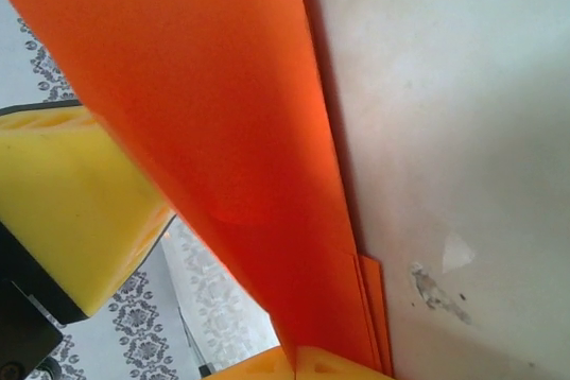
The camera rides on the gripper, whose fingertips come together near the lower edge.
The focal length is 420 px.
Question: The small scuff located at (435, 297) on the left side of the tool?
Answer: no

